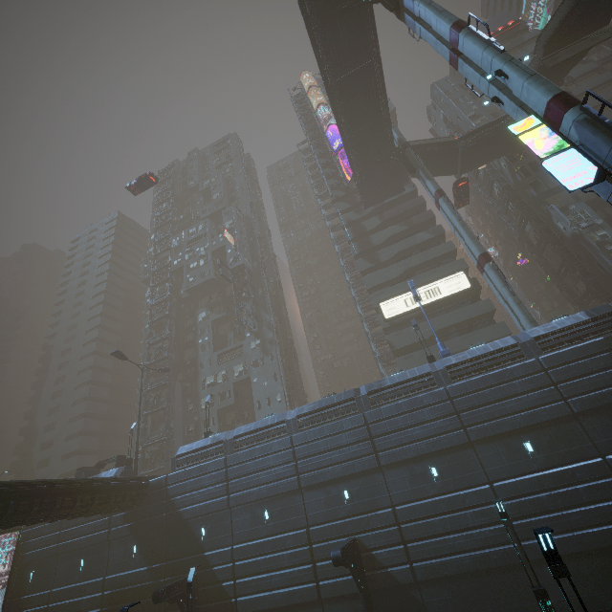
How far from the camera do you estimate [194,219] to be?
6650 cm

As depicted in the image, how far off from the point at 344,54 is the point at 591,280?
110 feet

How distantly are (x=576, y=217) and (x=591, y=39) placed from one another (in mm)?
15963

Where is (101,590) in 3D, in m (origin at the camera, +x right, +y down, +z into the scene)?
(-16.11, 22.44, 24.14)

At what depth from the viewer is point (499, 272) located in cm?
2588

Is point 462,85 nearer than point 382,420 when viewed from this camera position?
No

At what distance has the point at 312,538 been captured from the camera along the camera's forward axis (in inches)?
798

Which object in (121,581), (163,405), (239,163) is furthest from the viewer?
(239,163)

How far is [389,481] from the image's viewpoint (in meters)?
20.2

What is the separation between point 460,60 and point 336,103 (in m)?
17.3

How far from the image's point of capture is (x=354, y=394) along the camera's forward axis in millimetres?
23953

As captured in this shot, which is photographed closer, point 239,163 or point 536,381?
point 536,381

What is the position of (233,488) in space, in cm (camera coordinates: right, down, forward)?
(-559, 1409, 2367)

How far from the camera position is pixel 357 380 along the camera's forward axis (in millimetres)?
61719

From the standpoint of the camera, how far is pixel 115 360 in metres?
64.6

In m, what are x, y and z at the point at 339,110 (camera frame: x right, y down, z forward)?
(3.68, -21.19, 33.16)

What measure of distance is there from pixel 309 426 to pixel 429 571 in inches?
435

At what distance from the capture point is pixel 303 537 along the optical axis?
67.2ft

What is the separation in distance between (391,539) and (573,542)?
929cm

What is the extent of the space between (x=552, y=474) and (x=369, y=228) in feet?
113

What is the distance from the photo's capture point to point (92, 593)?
24.4 metres

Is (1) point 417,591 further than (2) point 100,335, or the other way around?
(2) point 100,335

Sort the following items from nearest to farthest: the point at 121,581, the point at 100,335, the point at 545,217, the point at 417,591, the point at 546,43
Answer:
1. the point at 417,591
2. the point at 121,581
3. the point at 546,43
4. the point at 545,217
5. the point at 100,335
